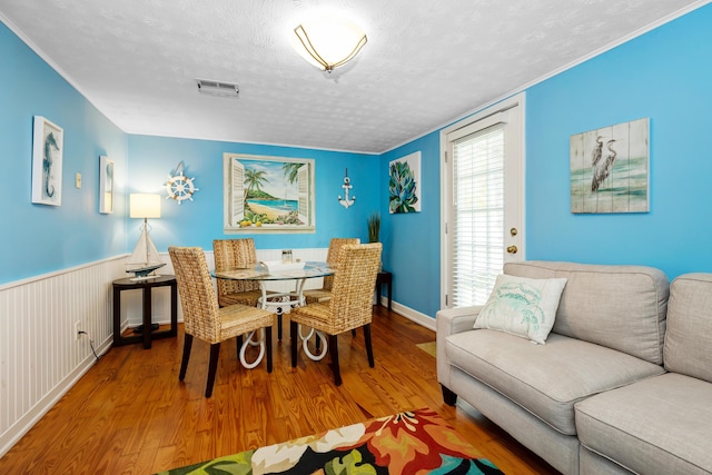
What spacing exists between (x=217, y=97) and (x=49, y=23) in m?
1.13

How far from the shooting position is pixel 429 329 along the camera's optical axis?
3775mm

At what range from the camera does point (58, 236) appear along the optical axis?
7.52 feet

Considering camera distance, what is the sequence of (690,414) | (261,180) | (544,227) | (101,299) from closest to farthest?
(690,414) → (544,227) → (101,299) → (261,180)

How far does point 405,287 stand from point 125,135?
3.87 meters

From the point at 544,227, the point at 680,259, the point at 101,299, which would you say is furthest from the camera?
the point at 101,299

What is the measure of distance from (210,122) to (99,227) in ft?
4.87

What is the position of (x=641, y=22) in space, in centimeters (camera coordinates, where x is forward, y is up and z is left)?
(183, 121, -160)

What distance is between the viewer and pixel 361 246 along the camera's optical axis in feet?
7.92

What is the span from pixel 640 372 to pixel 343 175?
3971 millimetres

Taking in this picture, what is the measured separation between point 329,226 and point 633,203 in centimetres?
351

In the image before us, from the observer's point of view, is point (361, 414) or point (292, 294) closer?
point (361, 414)

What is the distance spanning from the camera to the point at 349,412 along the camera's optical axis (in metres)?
2.06

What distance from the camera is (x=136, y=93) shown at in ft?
9.02

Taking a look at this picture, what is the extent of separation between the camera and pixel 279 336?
3.37 m

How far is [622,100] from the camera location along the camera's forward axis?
6.60 ft

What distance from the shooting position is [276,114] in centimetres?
326

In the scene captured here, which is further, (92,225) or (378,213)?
(378,213)

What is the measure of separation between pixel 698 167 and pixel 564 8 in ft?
3.53

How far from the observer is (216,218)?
4219mm

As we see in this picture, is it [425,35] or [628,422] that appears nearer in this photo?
[628,422]

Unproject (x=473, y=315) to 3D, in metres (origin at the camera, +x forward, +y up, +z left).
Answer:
(2.17, -0.52, -0.78)

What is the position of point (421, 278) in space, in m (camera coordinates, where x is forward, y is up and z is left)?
(4.05, -0.51, -0.81)
